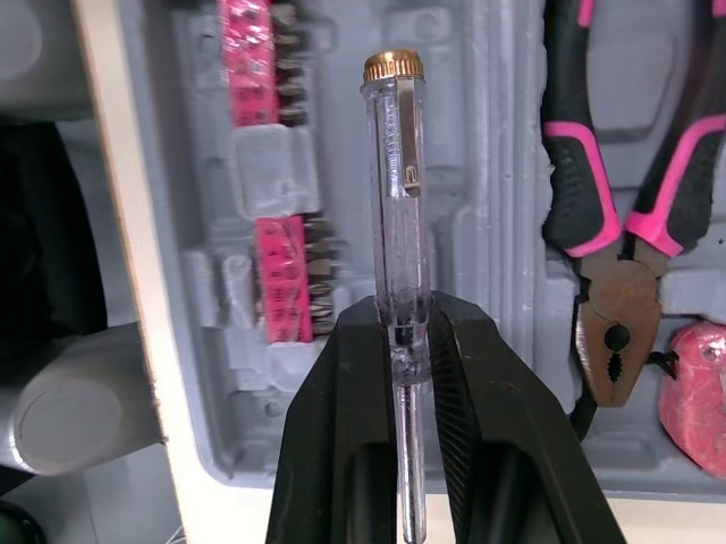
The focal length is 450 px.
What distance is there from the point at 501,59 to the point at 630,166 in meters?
0.05

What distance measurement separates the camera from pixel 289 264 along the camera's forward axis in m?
0.16

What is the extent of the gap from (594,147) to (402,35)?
0.07 m

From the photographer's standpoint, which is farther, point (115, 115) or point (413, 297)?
point (115, 115)

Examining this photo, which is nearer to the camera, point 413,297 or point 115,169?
point 413,297

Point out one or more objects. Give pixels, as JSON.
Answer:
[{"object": "clear tester screwdriver", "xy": [399, 192]}]

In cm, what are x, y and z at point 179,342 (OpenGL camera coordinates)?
(-7.4, -2.8, -17.6)

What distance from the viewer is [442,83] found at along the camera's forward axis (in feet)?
0.48

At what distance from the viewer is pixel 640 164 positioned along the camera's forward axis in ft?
0.47

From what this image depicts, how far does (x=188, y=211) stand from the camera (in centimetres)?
16.6

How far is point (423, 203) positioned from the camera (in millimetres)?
93

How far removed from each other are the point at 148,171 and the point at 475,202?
0.12 meters

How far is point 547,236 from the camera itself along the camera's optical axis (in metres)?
0.15

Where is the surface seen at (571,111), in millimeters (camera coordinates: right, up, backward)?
(64, 51, -138)

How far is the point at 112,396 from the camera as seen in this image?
312mm

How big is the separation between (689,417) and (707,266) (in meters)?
0.05

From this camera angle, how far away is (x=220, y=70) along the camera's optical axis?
0.508ft

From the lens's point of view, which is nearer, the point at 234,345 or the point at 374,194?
the point at 374,194
